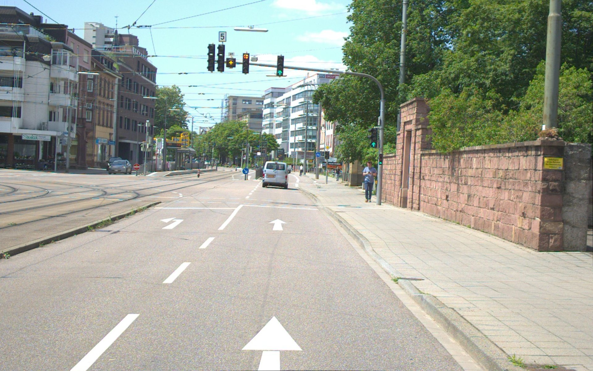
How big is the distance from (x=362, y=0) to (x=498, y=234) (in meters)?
38.1

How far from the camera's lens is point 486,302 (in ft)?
36.5

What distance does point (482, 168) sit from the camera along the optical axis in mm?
25447

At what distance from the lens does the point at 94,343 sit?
29.5 ft

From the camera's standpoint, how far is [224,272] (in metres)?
15.2

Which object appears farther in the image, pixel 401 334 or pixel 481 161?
pixel 481 161

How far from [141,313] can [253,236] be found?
12.0 meters

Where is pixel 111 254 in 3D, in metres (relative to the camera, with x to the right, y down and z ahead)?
(-3.09, 1.23, 17.92)

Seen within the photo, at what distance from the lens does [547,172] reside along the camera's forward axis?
18998 mm

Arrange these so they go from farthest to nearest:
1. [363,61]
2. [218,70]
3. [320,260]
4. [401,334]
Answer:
[363,61] → [218,70] → [320,260] → [401,334]

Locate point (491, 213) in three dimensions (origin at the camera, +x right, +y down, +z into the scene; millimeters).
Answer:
(4453, 713, 23950)

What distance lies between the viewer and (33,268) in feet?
50.0

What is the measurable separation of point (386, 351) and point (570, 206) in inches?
422

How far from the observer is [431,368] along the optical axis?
8035 mm

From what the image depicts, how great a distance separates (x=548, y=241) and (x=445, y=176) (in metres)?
12.8

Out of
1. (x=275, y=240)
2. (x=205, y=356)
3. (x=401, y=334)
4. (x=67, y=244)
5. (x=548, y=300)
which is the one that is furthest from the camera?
(x=275, y=240)

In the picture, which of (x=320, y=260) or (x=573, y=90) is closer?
(x=320, y=260)

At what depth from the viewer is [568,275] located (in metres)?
15.0

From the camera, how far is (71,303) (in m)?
11.6

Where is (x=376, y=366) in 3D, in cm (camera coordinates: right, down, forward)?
(64, 141, 816)

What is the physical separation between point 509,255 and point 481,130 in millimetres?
9699

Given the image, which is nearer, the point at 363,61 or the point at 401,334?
the point at 401,334

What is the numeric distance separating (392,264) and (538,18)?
24877mm
